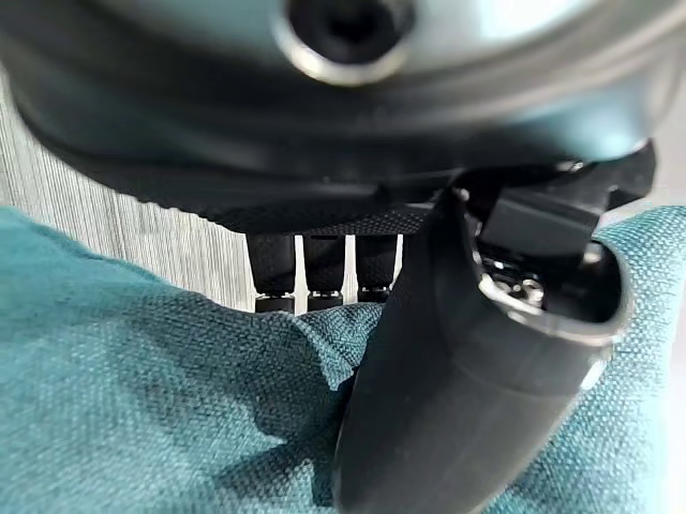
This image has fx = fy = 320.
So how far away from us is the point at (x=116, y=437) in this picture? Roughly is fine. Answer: Around 0.07m
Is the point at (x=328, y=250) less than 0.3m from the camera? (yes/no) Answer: Yes
